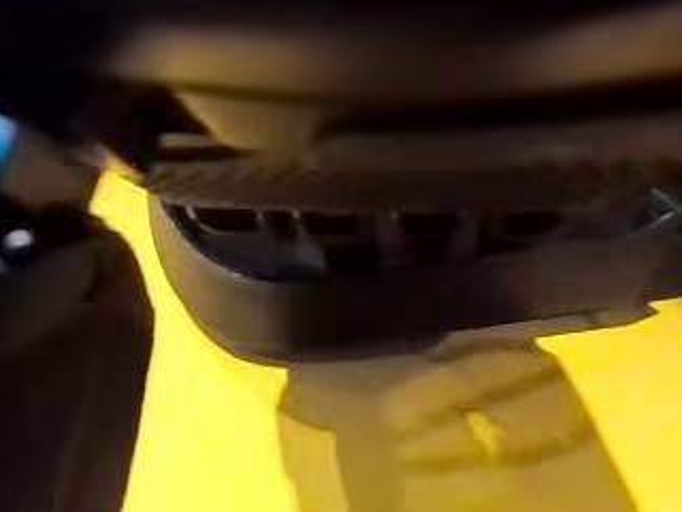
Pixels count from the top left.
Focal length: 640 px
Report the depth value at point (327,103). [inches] roughly 2.3 inches
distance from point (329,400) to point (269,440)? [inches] roughly 0.7 inches
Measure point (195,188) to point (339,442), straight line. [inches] roughly 3.7 inches
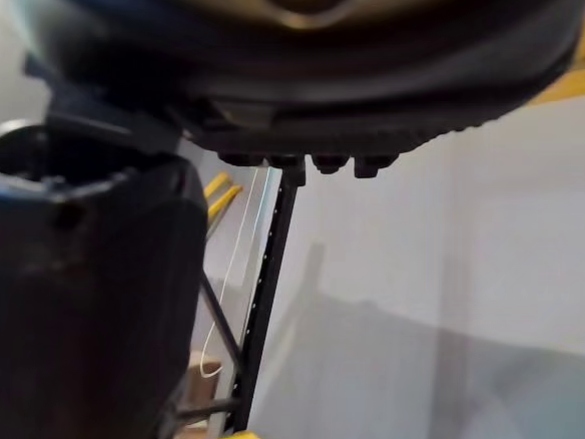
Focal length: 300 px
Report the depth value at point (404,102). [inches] roughly 1.9 inches
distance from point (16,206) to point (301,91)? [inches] roughly 1.6 inches
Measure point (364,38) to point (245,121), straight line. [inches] roughly 0.8 inches
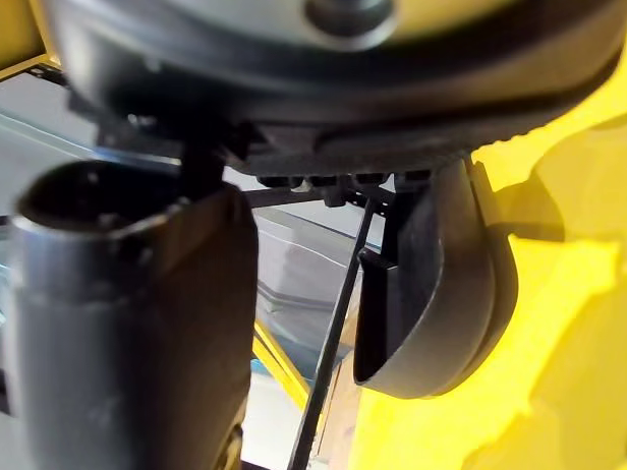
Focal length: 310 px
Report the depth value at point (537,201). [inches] roughly 6.8 inches
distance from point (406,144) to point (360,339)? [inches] roughly 8.7 inches
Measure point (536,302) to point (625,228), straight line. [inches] roughly 1.9 inches
